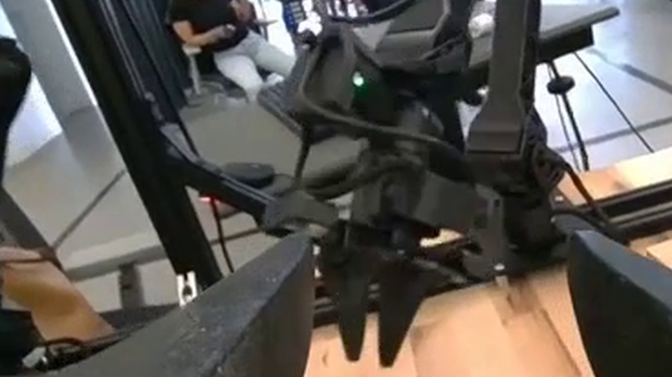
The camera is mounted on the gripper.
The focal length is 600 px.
Would you say the surface at column 665, row 185 sits under 40cm away from the camera? Write 1 for yes and 0 for no. 0
Would you say the surface at column 246, row 110 sits under 200cm away from the camera? Write 1 for yes and 0 for no. 1
Would you say the surface at column 654, row 365 sits under 4cm away from the camera? Write 1 for yes and 0 for no. 0
